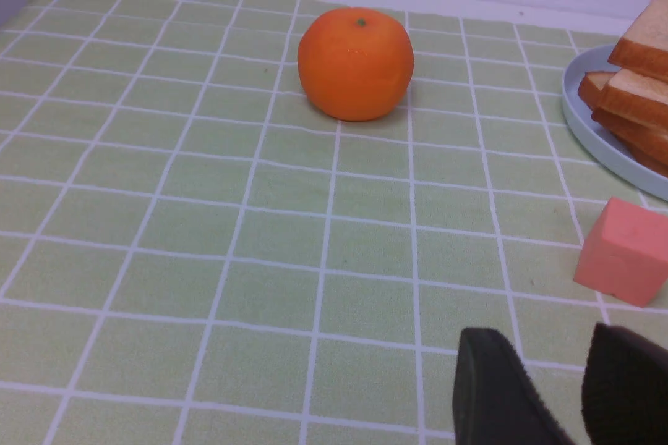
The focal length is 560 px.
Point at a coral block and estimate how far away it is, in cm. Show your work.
Pixel: (628, 261)
Edge pixels: (614, 296), (647, 210)
Span in the image = sqrt((647 - 614)**2 + (296 - 210)**2) = 92 px
Physical span ~ 4.7 cm
Depth = focal length * physical span / span in the image = 560 * 4.7 / 92 = 28.6 cm
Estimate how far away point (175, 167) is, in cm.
32.9
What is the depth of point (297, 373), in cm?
24.5
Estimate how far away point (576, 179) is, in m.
0.355
